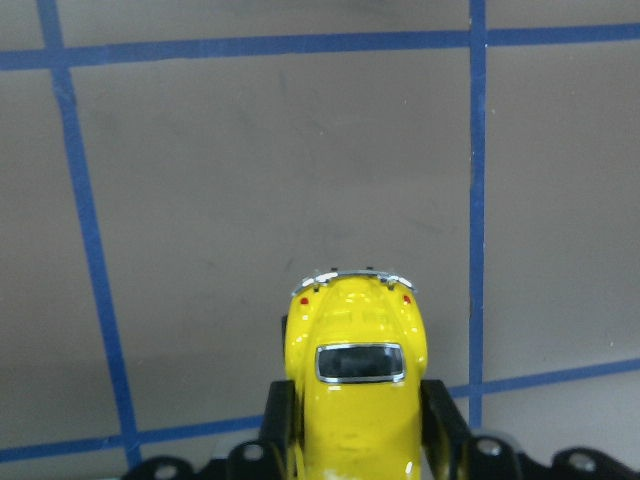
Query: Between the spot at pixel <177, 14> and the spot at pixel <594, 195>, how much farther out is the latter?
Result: 5.7 cm
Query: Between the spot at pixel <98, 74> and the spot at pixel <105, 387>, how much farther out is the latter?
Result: 4.0 cm
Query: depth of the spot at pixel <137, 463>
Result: 30.9 cm
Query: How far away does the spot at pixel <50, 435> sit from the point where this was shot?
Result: 29.8 cm
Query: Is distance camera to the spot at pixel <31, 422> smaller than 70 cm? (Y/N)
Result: Y
